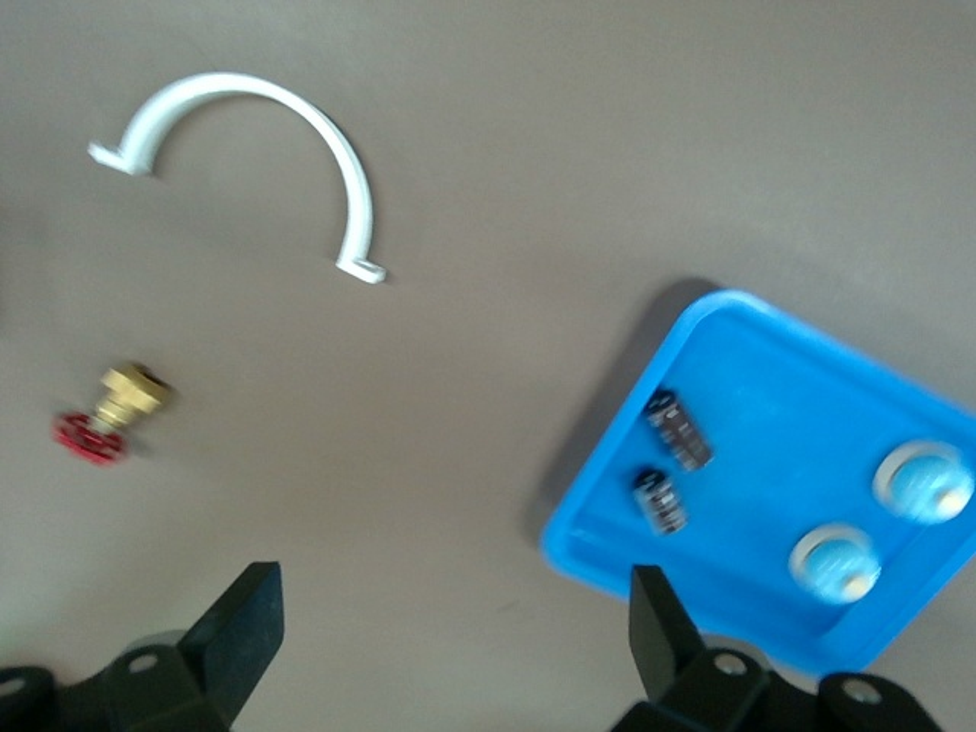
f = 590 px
Which way, right or left, is the correct direction to pan the camera to centre the white curved clip?
left

Suppose a hand presses on the camera-view left side of the white curved clip and shoves it sideways; will the white curved clip go away from the gripper or toward the gripper?
toward the gripper

Which side edge, left or right, could the brass fitting reach only after the longer sideways trip?
right

When handing tools across in bottom-to-top image order, which of the brass fitting or the white curved clip passes over last?
the white curved clip

